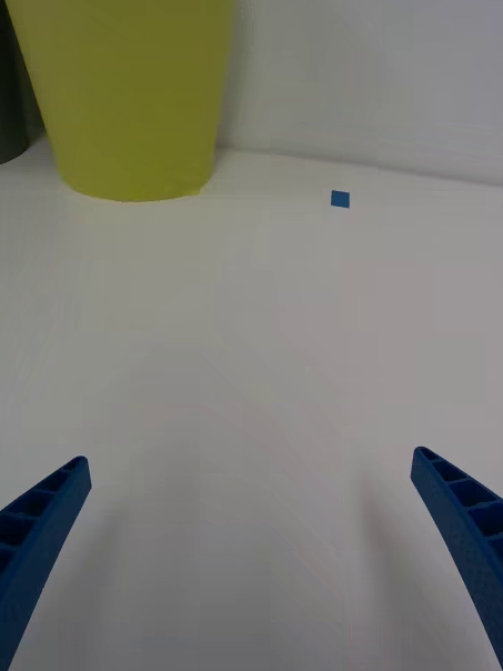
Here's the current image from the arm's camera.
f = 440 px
the surface at (426, 438) further from lens than the surface at (409, 96)
a. Yes b. No
b
what's the real distance the surface at (89, 3) to the surface at (328, 461)
a. 13.2 inches b. 8.6 inches c. 5.5 inches
a
Give me the range from the camera to the surface at (34, 401).
a. 9.0 inches b. 13.2 inches c. 6.1 inches
a
Guess how far the surface at (254, 626) is from the lens.
a. 21.2 inches b. 3.5 inches c. 6.4 inches d. 11.6 inches
c
How much further away from here is the surface at (89, 3) than the surface at (328, 461)?
a. 5.5 inches b. 3.1 inches
b
Report the depth value at the surface at (124, 481).
a. 15.7 inches b. 7.9 inches
b
